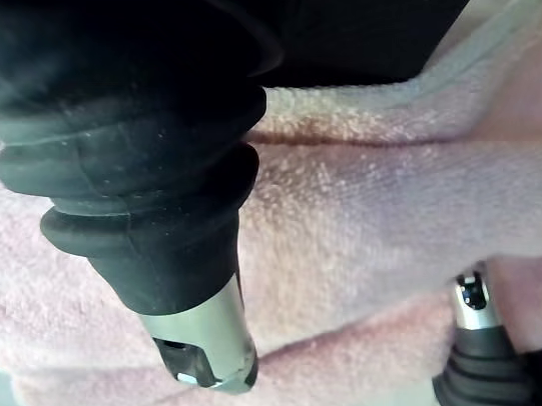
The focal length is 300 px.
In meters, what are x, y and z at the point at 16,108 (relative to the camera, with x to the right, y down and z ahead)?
(-0.039, -0.015, 0.046)

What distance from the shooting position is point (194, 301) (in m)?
0.07

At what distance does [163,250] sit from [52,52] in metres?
0.04

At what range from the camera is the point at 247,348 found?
0.269ft

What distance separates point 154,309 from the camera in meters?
0.06

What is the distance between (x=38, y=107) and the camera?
46mm

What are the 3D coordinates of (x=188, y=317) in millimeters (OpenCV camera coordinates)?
(-18, 25, 66)

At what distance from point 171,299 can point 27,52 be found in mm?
48

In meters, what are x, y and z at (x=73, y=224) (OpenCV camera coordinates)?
(-0.036, 0.004, 0.056)

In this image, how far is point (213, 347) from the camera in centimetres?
7.3

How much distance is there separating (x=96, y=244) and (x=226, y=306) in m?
0.03

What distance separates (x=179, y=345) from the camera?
71 millimetres

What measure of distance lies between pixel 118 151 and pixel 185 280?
0.092ft

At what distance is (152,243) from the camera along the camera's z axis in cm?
5.5

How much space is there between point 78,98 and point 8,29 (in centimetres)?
1.1

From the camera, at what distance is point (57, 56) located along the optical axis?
42 mm

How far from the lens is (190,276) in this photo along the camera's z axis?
6.1cm
